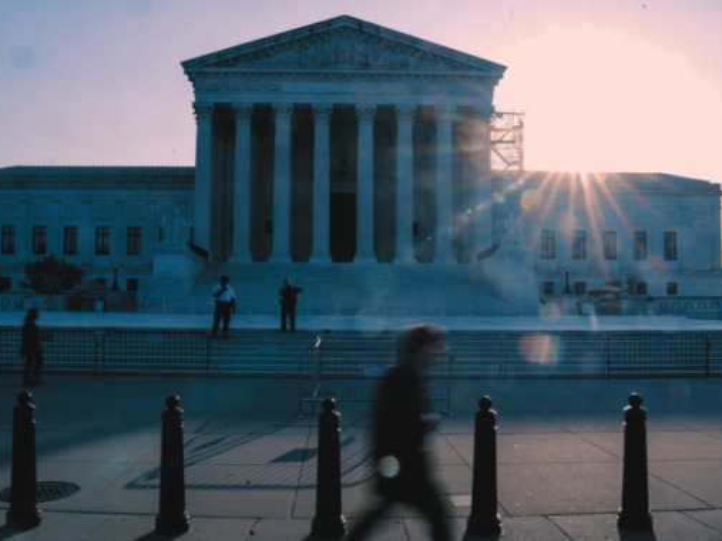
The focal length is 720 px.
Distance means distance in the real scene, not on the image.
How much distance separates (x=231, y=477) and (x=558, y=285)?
211 ft

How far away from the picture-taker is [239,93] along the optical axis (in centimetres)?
5111

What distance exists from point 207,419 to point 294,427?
155cm

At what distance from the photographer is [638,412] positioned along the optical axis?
6364 mm

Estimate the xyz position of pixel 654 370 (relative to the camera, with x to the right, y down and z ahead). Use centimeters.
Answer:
(716, 245, 1772)

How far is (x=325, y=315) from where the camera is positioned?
1598 inches

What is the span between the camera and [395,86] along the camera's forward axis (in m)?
51.2

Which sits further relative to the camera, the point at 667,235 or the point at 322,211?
the point at 667,235

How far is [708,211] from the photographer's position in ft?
233

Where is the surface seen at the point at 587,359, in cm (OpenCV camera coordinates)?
(556, 218, 1782)

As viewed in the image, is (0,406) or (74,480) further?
(0,406)

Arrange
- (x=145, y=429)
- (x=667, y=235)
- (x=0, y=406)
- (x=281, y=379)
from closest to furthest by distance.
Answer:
(x=145, y=429)
(x=0, y=406)
(x=281, y=379)
(x=667, y=235)

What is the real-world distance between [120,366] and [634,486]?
45.6 feet

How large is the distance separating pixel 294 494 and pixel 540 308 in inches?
1466

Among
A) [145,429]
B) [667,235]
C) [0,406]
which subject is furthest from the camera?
[667,235]

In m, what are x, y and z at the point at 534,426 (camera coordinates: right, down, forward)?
(2.66, 2.38, 11.10)

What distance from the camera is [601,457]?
903 centimetres

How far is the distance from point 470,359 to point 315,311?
24.3 metres

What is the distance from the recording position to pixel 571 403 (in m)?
13.3

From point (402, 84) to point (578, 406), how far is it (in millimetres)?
41303

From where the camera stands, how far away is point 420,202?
58.5 metres

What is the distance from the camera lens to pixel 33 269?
55627 mm

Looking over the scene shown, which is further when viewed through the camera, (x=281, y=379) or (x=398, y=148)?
(x=398, y=148)
